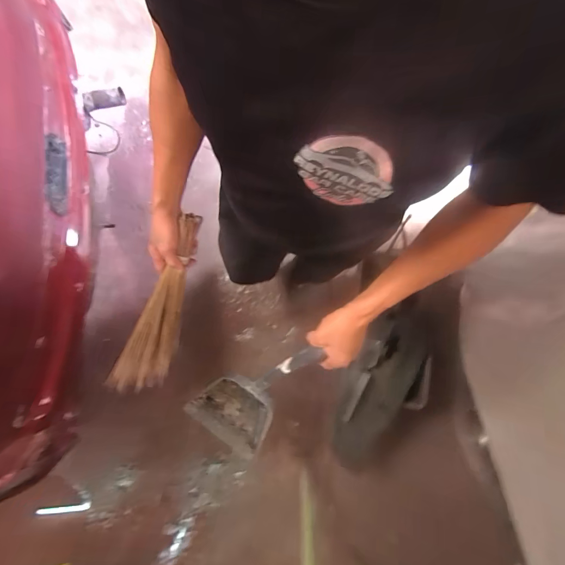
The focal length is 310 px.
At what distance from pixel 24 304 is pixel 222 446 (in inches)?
41.63

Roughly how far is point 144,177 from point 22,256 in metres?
1.010

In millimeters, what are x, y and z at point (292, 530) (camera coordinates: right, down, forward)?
(43, 1070, 1333)

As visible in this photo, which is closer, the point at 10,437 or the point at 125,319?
the point at 10,437

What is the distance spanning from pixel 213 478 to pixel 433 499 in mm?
885

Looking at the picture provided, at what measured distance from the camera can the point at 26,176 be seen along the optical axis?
0.679 meters

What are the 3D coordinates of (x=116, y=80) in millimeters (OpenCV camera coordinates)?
(-866, -1051, 1610)

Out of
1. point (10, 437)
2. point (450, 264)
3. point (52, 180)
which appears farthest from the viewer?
point (52, 180)

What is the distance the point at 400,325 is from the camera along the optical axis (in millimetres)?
1156

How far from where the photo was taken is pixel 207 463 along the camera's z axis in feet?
4.416

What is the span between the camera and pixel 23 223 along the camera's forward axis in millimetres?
658

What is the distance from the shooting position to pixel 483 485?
3.694 ft

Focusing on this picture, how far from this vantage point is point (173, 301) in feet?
2.231

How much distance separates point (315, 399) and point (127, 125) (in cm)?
159.6

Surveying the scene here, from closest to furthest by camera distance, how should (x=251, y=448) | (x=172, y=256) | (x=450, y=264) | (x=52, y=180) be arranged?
(x=450, y=264) → (x=172, y=256) → (x=52, y=180) → (x=251, y=448)

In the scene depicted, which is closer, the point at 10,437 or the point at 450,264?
the point at 450,264

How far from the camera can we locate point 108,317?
1.333 m

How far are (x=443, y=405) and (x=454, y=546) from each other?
18.60 inches

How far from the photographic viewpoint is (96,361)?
1280 millimetres

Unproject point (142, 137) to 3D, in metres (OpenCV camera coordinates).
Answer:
(-0.693, -0.717, 1.534)

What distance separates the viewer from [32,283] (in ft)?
2.258

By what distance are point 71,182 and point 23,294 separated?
0.303 meters

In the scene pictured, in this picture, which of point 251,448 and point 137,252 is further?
point 137,252
